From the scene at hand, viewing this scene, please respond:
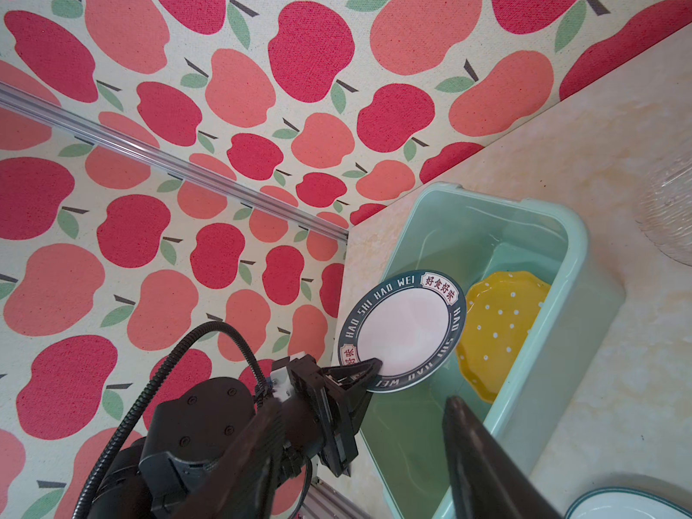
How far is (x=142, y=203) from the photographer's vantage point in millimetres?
795

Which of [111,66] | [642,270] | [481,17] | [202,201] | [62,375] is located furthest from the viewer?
[202,201]

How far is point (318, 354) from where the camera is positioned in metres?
0.969

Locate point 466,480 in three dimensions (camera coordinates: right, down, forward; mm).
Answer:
(27, 46, 65)

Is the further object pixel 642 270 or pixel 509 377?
pixel 642 270

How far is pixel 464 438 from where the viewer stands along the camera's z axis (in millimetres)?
74

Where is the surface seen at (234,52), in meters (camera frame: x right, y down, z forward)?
(-0.208, -0.365, 0.544)

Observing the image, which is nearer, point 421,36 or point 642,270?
point 642,270

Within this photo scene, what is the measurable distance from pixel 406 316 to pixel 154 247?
0.710 metres

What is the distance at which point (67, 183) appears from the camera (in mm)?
722

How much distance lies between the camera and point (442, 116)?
1.902 feet

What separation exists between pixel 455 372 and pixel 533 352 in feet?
0.969

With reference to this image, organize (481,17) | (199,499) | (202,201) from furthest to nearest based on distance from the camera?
(202,201) > (481,17) > (199,499)

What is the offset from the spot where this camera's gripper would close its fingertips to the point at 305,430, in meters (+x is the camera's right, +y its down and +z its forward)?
(-0.042, 0.103, 0.184)

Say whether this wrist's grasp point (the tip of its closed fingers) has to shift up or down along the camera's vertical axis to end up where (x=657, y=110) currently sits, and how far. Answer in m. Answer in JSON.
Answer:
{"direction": "up", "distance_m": 0.236}

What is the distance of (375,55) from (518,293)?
451mm

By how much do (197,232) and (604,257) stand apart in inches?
35.90

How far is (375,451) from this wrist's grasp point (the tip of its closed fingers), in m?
0.360

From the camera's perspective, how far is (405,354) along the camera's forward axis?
36.4cm

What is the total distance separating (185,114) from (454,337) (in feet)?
2.437

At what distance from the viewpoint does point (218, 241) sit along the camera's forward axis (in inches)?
34.57

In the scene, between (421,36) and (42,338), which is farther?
(42,338)

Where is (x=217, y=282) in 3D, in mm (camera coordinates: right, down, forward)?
(-362, 60, 852)

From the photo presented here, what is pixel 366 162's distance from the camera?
0.745 meters

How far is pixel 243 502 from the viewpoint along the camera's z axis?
0.256ft

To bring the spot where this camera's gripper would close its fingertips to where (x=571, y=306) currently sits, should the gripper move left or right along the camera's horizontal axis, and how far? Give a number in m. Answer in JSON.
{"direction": "right", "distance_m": 0.219}

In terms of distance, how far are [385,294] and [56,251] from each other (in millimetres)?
750
